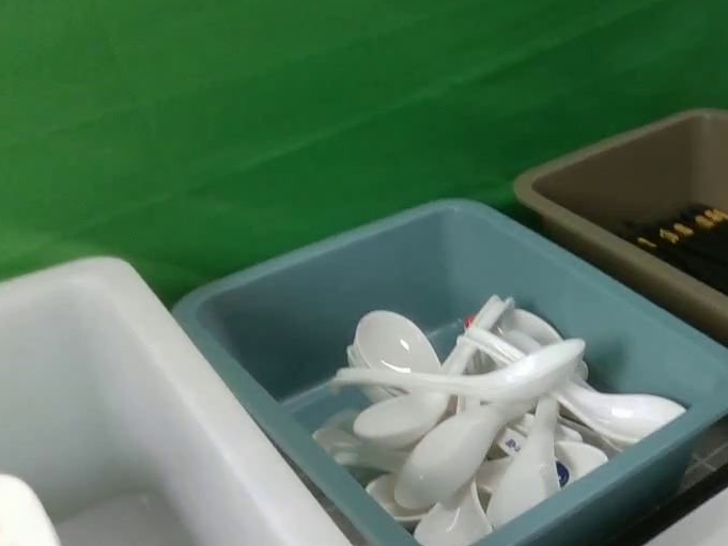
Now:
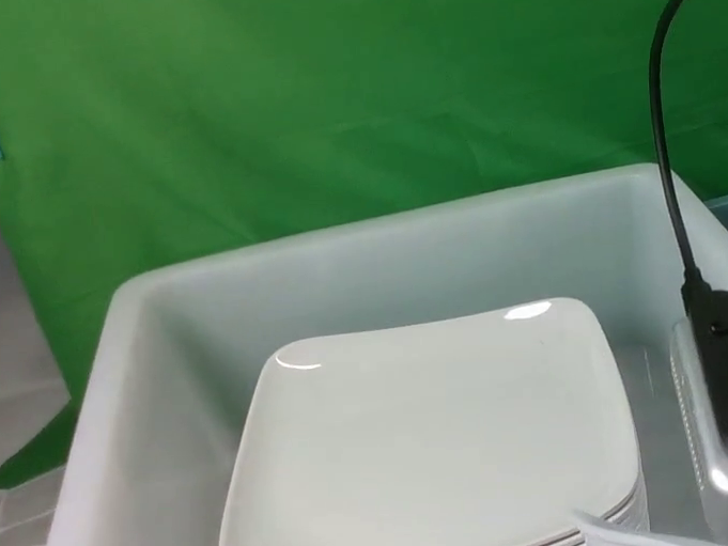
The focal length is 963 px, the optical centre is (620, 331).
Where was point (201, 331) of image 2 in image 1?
out of view
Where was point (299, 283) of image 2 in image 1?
out of view
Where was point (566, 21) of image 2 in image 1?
out of view
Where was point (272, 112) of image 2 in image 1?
out of view
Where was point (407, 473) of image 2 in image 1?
out of view
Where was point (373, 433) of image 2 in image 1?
out of view
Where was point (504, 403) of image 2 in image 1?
out of view
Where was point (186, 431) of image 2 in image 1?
out of view
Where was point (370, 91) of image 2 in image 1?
out of view
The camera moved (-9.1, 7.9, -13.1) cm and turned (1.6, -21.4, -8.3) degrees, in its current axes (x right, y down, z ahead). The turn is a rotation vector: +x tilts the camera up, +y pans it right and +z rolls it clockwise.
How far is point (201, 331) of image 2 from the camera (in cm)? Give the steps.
Match in image 1: out of view, so can't triangulate
Estimated depth ≈ 69.0 cm
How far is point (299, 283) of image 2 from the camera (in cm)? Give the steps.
Match in image 1: out of view, so can't triangulate
Estimated depth ≈ 69.6 cm
